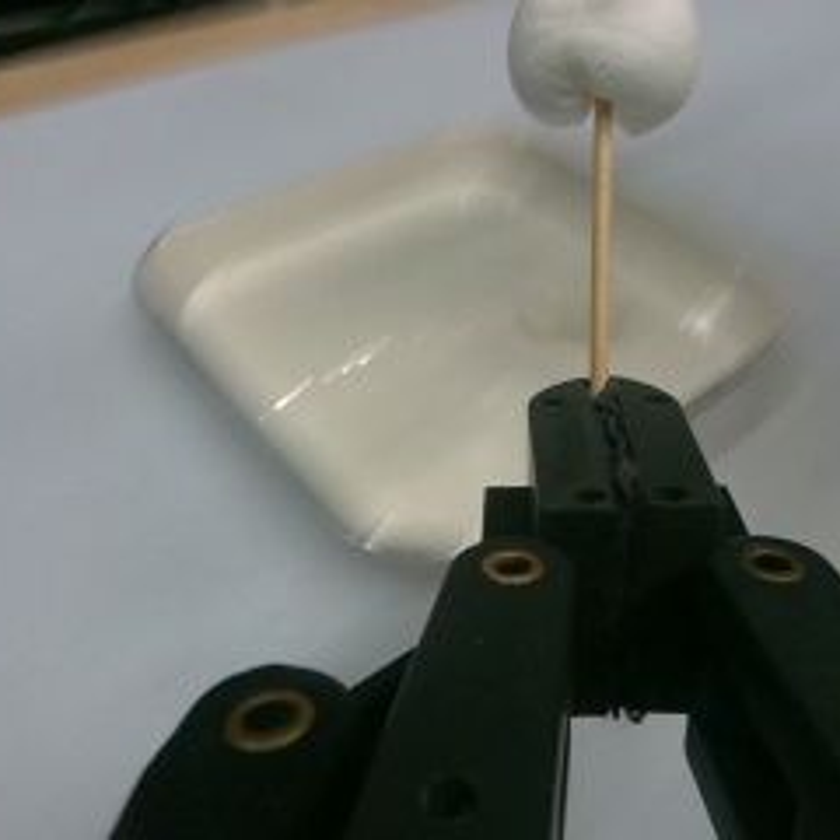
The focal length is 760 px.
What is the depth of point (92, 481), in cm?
18.7
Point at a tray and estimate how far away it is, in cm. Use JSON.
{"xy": [369, 299], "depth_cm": 23.7}
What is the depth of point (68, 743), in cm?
14.5
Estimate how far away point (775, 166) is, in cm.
31.7
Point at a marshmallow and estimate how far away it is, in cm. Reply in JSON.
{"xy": [610, 50], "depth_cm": 11.2}
